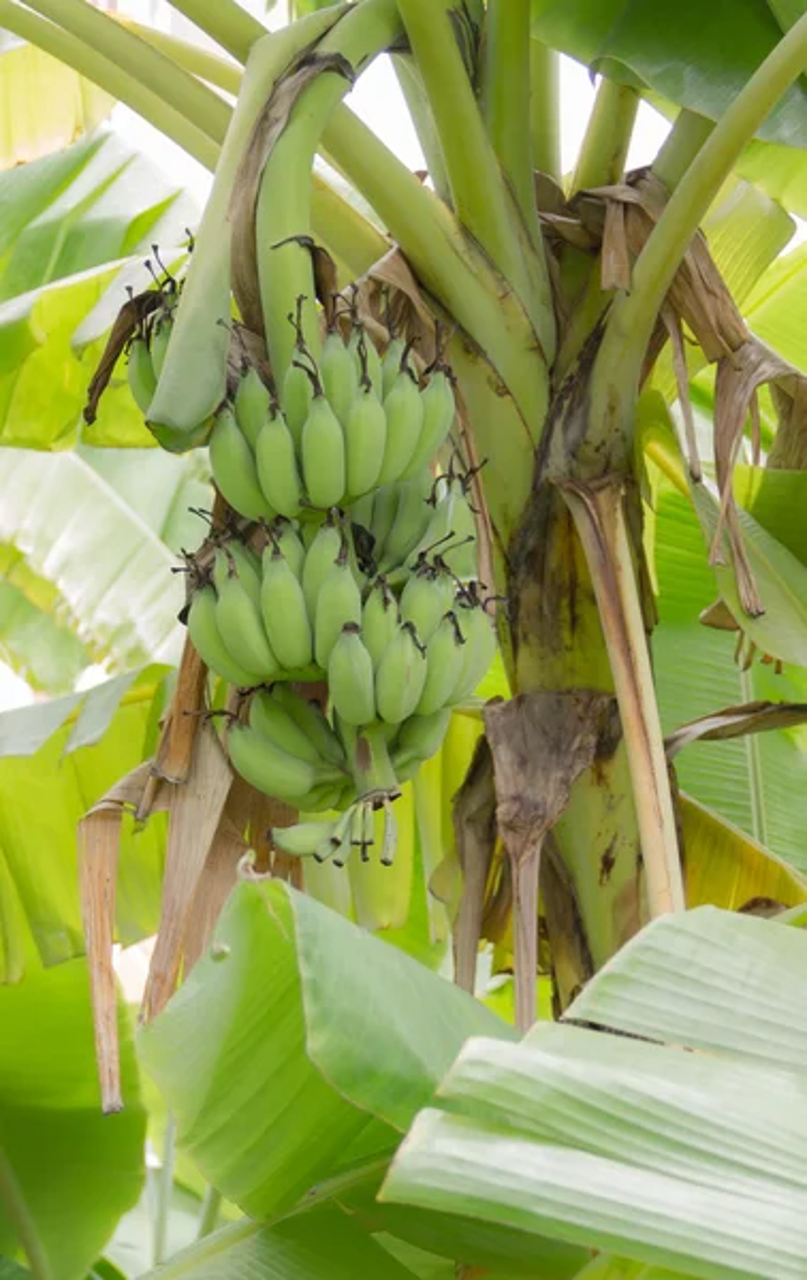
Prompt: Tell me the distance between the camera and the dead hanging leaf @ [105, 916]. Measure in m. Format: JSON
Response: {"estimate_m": 1.89}

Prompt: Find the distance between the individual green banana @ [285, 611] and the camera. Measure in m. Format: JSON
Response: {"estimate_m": 1.75}

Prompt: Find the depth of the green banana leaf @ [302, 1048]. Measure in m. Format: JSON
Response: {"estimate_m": 1.74}

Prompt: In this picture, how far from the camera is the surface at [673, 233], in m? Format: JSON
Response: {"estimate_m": 2.11}

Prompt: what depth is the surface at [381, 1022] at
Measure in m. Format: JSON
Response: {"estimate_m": 1.58}

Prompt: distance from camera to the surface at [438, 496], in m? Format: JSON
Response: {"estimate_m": 1.96}

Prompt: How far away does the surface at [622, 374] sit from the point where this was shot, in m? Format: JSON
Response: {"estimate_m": 2.22}

